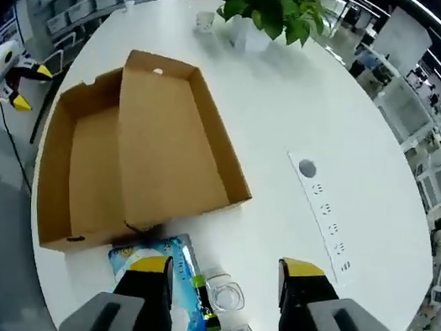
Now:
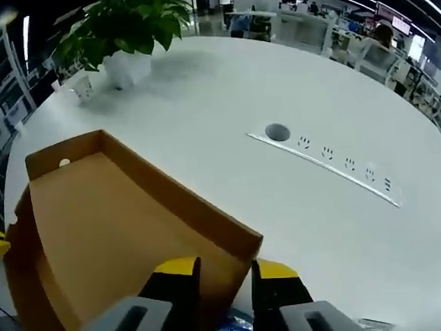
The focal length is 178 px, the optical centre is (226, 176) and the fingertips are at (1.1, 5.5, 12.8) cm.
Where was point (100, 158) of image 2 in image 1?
[185, 86]
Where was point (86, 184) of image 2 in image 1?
[166, 99]
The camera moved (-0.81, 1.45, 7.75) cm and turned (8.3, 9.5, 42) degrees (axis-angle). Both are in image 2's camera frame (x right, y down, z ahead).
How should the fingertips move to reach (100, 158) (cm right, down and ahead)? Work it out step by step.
In image 1: (185, 86)
Lens distortion: too large to triangulate
Depth: about 24.1 cm
Right of the camera: about -20.9 cm
Down from the camera: about -3.0 cm
From the fingertips = (right, down, depth) - fingertips = (-20.9, -3.0, 24.1) - (1.1, 5.5, 12.8) = (-22.0, -8.5, 11.3) cm
Would closing now pinch that exact spot? no
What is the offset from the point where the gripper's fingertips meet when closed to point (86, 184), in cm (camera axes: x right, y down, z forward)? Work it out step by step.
In image 1: (166, 99)
Lens distortion: too large to triangulate
Depth: about 19.1 cm
Right of the camera: about -19.5 cm
Down from the camera: about 1.1 cm
From the fingertips = (right, down, depth) - fingertips = (-19.5, 1.1, 19.1) - (1.1, 5.5, 12.8) = (-20.6, -4.4, 6.3) cm
Would closing now pinch that exact spot? no
